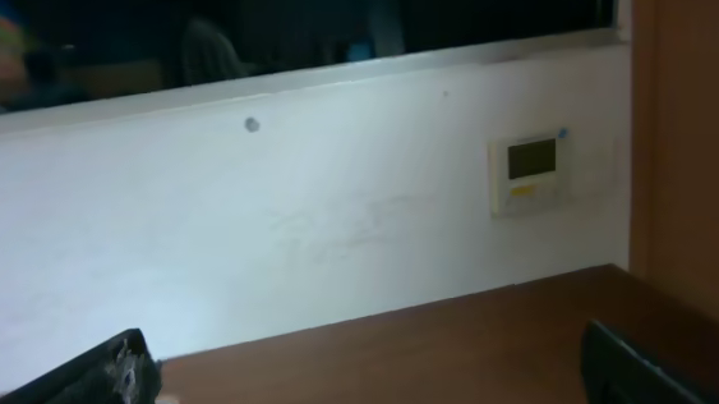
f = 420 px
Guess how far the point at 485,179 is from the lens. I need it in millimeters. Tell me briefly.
Roughly 658 millimeters.
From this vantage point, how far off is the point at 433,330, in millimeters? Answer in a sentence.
The depth is 630 millimeters.
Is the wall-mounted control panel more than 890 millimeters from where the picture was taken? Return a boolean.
False
